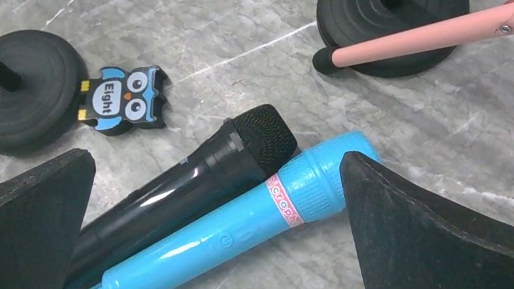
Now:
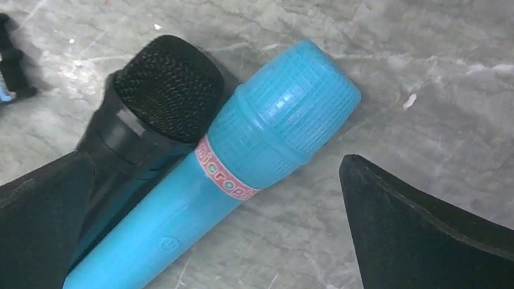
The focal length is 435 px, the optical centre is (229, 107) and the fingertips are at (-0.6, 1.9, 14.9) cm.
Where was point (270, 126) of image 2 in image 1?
[324, 173]
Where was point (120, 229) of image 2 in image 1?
[193, 225]
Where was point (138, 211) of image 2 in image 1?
[213, 213]
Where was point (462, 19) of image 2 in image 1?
[463, 155]
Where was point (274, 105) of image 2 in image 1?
[329, 159]
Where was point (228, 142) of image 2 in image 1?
[292, 176]
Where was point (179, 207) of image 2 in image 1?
[244, 215]
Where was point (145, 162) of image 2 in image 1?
[234, 175]
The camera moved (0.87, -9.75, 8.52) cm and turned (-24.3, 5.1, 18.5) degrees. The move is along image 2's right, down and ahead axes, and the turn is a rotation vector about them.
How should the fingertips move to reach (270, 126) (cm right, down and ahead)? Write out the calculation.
Match in image 1: (324, 173)
Lens distortion: small
Corrected for the turn = (324, 173) rotated by (24.3, -5.1, -18.5) degrees = (273, -40)
Parallax in y = -40 - 126 = -166 px
Pixels from centre = -40 - 107 = -147 px
Depth = (focal length * move down - pixels from centre * move ahead) / parallax = (435 * (-9.75) - (-147) * 8.52) / (-166) = (-4241.25 - (-1252.44)) / (-166) = -2988.81 / (-166) = 18.0 cm
Right of the camera = (x - centre x) * depth / focal length = (270 - 229) * 18.0 / 435 = 1.7 cm
Down from the camera = (y - centre y) * depth / focal length = (126 - 107) * 18.0 / 435 = 0.8 cm
From the fingertips = (right, down, depth) - fingertips = (1.7, 0.8, 18.0) - (-0.6, 1.9, 14.9) = (2.3, -1.1, 3.1) cm
Would closing now pinch that exact spot? no
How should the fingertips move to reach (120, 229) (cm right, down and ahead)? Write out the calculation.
Match in image 1: (193, 225)
Lens distortion: small
Corrected for the turn = (193, 225) rotated by (24.3, -5.1, -18.5) degrees = (164, 52)
Parallax in y = 52 - 229 = -177 px
Pixels from centre = 52 - 107 = -55 px
Depth = (focal length * move down - pixels from centre * move ahead) / parallax = (435 * (-9.75) - (-55) * 8.52) / (-177) = (-4241.25 - (-468.6)) / (-177) = -3772.65 / (-177) = 21.3 cm
Right of the camera = (x - centre x) * depth / focal length = (120 - 229) * 21.3 / 435 = -5.3 cm
Down from the camera = (y - centre y) * depth / focal length = (229 - 107) * 21.3 / 435 = 6.0 cm
From the fingertips = (right, down, depth) - fingertips = (-5.3, 6.0, 21.3) - (-0.6, 1.9, 14.9) = (-4.7, 4.1, 6.4) cm
Would closing now pinch that exact spot? no
